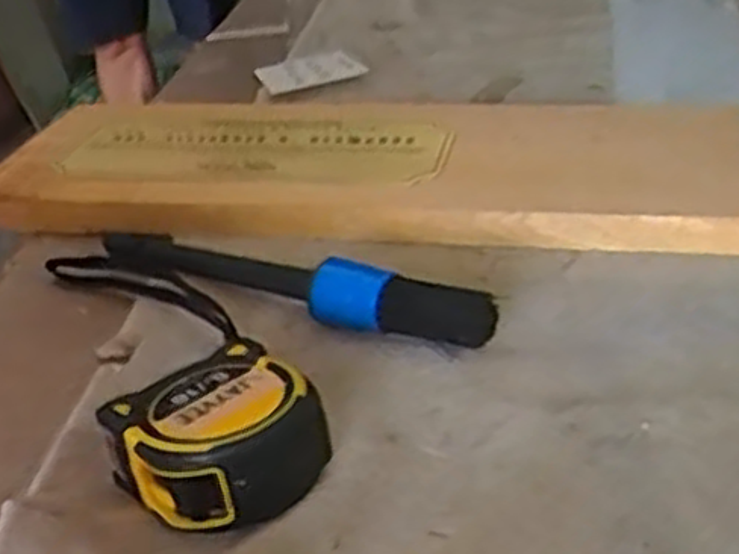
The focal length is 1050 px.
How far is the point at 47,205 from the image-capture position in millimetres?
552

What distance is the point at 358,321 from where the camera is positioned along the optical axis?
0.45 m

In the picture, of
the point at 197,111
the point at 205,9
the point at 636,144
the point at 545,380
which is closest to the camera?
the point at 545,380

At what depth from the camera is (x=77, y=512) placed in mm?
352

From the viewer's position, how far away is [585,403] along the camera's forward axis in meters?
0.40

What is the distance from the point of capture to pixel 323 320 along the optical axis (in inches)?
17.95

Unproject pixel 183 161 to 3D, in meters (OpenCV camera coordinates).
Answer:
(-0.105, -0.066, 0.594)

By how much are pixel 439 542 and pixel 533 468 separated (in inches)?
2.00

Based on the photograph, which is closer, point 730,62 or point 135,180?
point 135,180

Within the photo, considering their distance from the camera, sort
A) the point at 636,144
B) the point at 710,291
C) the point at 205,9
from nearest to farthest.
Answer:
the point at 710,291 < the point at 636,144 < the point at 205,9

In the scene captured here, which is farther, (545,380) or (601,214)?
(601,214)

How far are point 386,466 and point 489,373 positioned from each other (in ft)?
0.23

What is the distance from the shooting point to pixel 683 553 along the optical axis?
1.098 feet

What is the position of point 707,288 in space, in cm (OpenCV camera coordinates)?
(15.4, 0.5, 48.2)

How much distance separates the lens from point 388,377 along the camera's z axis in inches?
16.85

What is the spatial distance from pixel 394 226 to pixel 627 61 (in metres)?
0.38

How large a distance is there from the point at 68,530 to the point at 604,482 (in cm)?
18.2

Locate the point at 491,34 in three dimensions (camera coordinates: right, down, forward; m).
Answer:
(0.089, -0.177, 0.767)

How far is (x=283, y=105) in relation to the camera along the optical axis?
2.160ft

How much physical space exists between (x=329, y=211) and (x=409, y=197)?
0.139 feet

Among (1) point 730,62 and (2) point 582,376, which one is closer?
(2) point 582,376

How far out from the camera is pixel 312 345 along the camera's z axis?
45.3 cm

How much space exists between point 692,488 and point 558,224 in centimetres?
17.1
